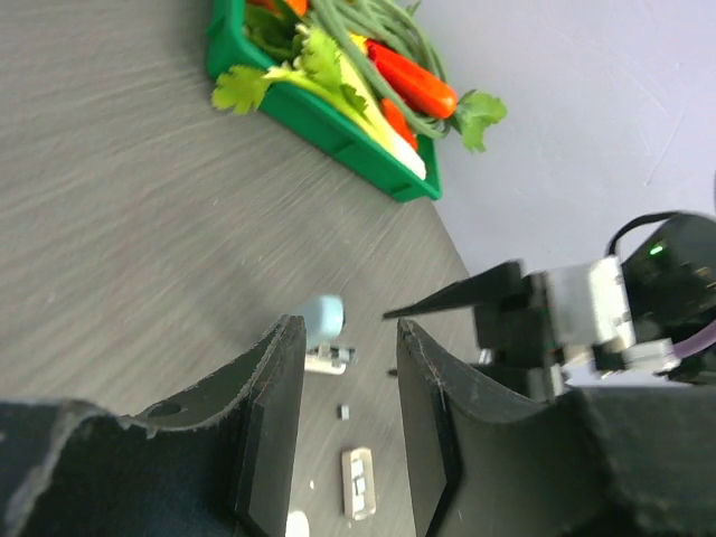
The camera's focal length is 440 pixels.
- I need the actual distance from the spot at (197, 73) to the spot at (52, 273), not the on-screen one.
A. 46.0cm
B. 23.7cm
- B
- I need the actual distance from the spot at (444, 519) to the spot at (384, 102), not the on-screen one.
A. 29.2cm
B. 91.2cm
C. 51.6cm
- C
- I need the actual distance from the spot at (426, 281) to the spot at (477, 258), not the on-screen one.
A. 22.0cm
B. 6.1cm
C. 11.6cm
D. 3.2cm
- A
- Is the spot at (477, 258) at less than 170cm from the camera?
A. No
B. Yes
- B
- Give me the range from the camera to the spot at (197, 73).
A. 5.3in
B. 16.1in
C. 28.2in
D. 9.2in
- B
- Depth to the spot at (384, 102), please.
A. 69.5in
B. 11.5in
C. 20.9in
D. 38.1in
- C
